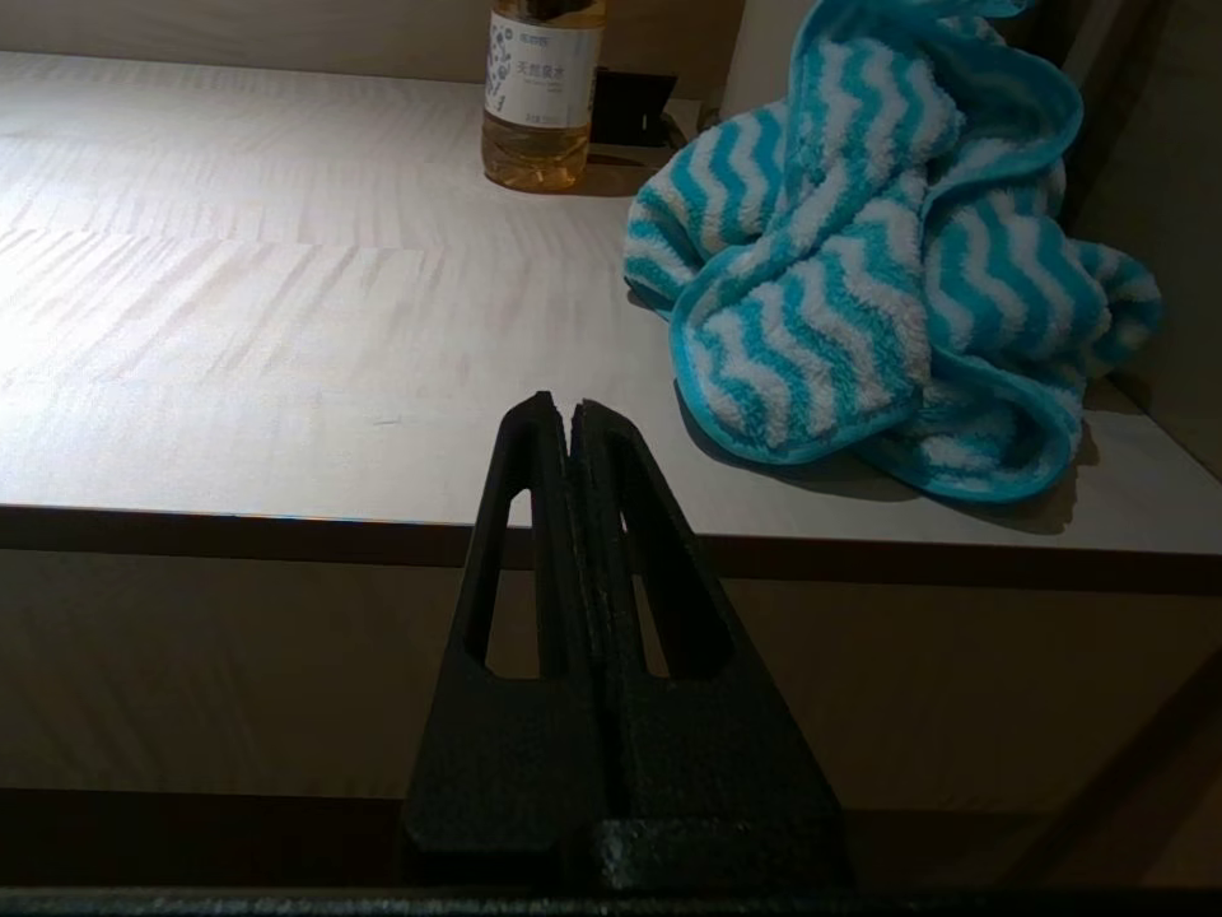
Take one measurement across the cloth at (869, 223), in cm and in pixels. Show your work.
Real span ≈ 19.1 cm
Endpoints: (793, 57), (997, 501)
Span in the image = √((997 - 793)² + (501 - 57)²) = 489 px
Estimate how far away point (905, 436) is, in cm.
30.3
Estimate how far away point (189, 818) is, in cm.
36.4
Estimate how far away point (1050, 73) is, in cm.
31.4
